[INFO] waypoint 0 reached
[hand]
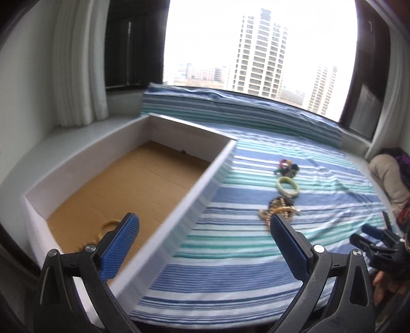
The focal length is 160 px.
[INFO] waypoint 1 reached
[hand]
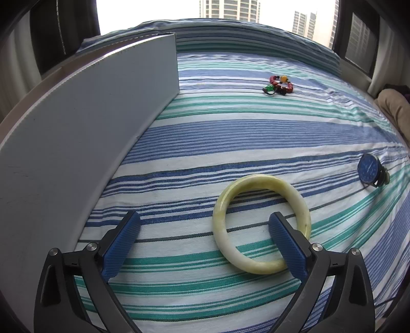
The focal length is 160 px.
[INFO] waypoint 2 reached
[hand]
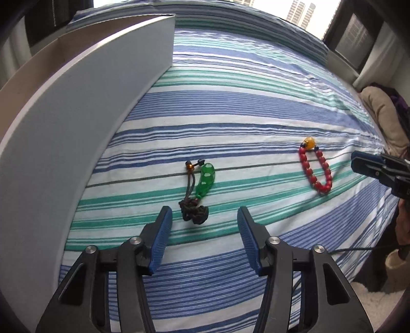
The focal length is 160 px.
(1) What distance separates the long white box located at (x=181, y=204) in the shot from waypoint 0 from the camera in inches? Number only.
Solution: 8.9
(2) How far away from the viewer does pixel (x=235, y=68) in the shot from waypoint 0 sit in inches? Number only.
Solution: 29.3
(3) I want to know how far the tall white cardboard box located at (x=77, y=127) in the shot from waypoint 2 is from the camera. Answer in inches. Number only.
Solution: 3.6
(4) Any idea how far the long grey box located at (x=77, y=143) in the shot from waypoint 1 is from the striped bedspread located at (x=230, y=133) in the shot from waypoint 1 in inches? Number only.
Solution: 5.9
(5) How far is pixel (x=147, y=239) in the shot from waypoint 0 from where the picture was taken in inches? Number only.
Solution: 10.4
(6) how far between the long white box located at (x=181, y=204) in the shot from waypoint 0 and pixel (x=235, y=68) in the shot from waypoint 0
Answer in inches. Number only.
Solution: 33.0
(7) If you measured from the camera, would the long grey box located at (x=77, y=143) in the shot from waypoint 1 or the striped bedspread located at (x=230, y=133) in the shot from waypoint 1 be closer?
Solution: long grey box
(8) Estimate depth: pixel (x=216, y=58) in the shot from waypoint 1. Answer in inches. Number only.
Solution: 14.5
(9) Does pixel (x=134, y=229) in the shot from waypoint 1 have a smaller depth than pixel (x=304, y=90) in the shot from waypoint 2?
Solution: Yes
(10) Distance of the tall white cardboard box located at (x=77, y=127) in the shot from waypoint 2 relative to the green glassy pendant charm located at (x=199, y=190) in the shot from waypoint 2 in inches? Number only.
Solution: 4.7
